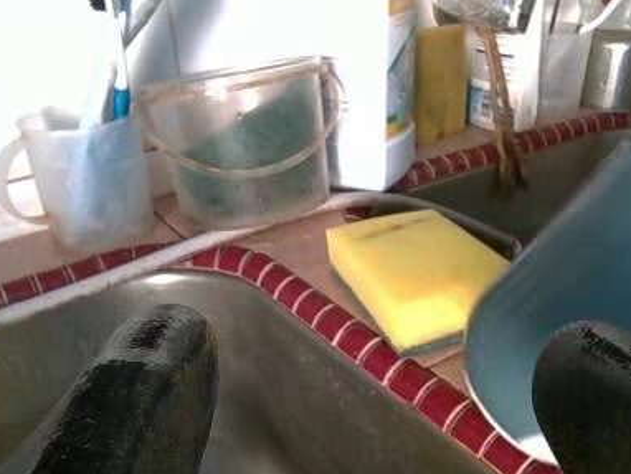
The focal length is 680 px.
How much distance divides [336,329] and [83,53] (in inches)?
9.85

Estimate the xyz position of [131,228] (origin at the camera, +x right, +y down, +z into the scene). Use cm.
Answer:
(-11.6, -0.5, 42.3)

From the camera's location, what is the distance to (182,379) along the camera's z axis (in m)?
0.081

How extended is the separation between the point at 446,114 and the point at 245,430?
32.4 cm

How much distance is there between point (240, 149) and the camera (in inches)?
15.43

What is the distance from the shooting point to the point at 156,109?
0.392 meters

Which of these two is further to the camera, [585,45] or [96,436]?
[585,45]

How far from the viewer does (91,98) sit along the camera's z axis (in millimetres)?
391

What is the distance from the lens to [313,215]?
45.5 cm

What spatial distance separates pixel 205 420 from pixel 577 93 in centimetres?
62.9

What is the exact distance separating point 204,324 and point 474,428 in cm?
20.3

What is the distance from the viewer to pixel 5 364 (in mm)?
377

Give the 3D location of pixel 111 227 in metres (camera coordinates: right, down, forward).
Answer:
(-0.126, -0.006, 0.415)

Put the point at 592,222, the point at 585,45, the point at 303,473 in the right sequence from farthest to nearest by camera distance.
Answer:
the point at 585,45, the point at 303,473, the point at 592,222

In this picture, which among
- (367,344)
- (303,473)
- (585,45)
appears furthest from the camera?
(585,45)

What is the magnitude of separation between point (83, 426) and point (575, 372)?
0.065m

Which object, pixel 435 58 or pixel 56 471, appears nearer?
pixel 56 471

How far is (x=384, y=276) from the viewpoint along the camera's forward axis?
325mm

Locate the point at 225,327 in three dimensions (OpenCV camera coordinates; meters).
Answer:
(-0.057, 0.058, 0.418)

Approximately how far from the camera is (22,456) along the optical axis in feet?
0.211

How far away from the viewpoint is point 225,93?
380mm

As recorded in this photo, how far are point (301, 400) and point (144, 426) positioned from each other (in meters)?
0.322

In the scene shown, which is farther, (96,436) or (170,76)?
(170,76)
